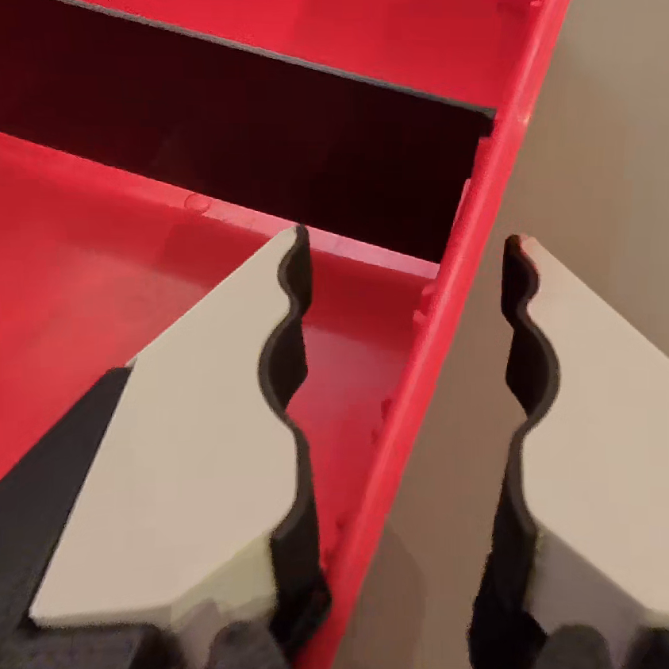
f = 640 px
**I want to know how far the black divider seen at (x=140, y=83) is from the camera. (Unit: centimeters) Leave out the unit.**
17.6

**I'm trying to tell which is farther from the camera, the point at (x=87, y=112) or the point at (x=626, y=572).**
point at (x=87, y=112)

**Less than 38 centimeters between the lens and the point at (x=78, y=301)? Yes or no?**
Yes.

